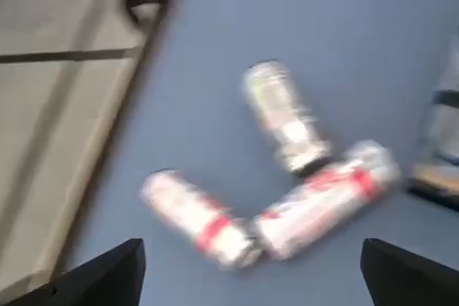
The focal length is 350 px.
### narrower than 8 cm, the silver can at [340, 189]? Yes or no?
Yes.

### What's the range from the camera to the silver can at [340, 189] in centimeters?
It's 34 cm away.

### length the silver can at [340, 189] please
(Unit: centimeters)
Around 15 cm long.

